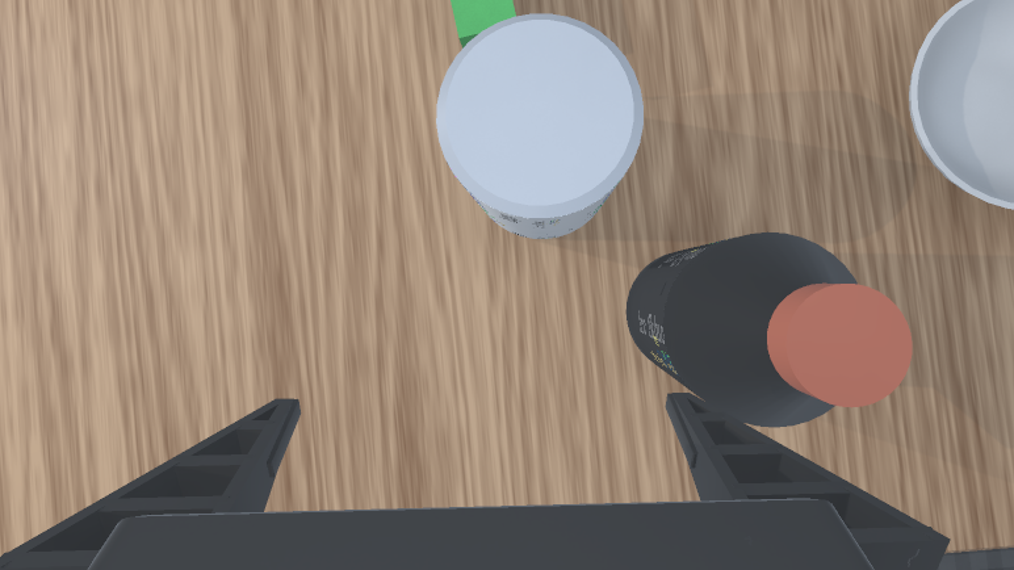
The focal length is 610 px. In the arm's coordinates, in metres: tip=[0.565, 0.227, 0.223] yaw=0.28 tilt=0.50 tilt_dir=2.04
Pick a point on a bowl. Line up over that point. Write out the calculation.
Bowl: pixel (1002, 95)
Where the gripper would land: (517, 339)
Gap right in the image ≈ 0.248 m
Gap up in the image ≈ 0.124 m
Image right, in the arm's axes = (cos(yaw), sin(yaw)) = (cos(0.28), sin(0.28)) = (0.961, 0.276)
Image up, in the arm's axes = (-sin(yaw), cos(yaw)) = (-0.276, 0.961)
Move = gap right * image right + gap up * image up = 0.248 * (0.961, 0.276) + 0.124 * (-0.276, 0.961) = (0.204, 0.188) m
Target = tip + move = (0.565, 0.227) + (0.204, 0.188) = (0.769, 0.415) m
Length of the move = sqrt(0.204^2 + 0.188^2) = 0.277 m
Lined up before moving (within 0.02 m)? 0.277 >= 0.02, so no
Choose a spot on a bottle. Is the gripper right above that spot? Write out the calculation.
Bottle: pixel (753, 326)
Where the gripper would land: (517, 339)
Gap right in the image ≈ 0.073 m
Gap up in the image ≈ 0.018 m
Image right, in the arm's axes = (cos(yaw), sin(yaw)) = (cos(0.28), sin(0.28)) = (0.961, 0.276)
Image up, in the arm's axes = (-sin(yaw), cos(yaw)) = (-0.276, 0.961)
Move = gap right * image right + gap up * image up = 0.073 * (0.961, 0.276) + 0.018 * (-0.276, 0.961) = (0.065, 0.037) m
Target = tip + move = (0.565, 0.227) + (0.065, 0.037) = (0.630, 0.264) m
Length of the move = sqrt(0.065^2 + 0.037^2) = 0.075 m
Lined up (within 0.02 m)? 0.075 >= 0.02, so no
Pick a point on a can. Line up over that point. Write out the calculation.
Can: pixel (540, 122)
Where the gripper would land: (517, 339)
Gap right in the image ≈ 0.013 m
Gap up in the image ≈ 0.086 m
Image right, in the arm's axes = (cos(yaw), sin(yaw)) = (cos(0.28), sin(0.28)) = (0.961, 0.276)
Image up, in the arm's axes = (-sin(yaw), cos(yaw)) = (-0.276, 0.961)
Move = gap right * image right + gap up * image up = 0.013 * (0.961, 0.276) + 0.086 * (-0.276, 0.961) = (-0.011, 0.086) m
Target = tip + move = (0.565, 0.227) + (-0.011, 0.086) = (0.554, 0.313) m
Length of the move = sqrt((-0.011)^2 + 0.086^2) = 0.087 m
Lined up before moving (within 0.02 m)? 0.087 >= 0.02, so no
